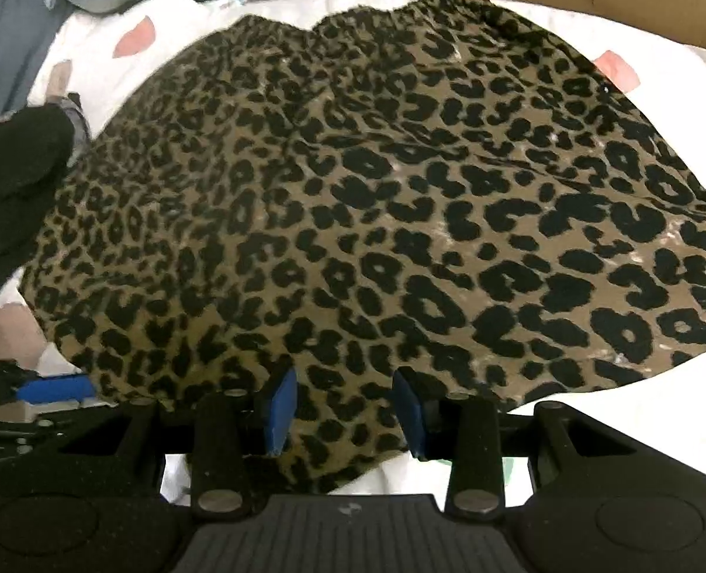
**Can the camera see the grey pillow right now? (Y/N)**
N.

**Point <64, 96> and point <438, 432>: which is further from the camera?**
Point <64, 96>.

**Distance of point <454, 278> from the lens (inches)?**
8 inches.

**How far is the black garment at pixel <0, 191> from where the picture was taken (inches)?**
14 inches.

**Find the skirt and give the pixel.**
<415, 202>

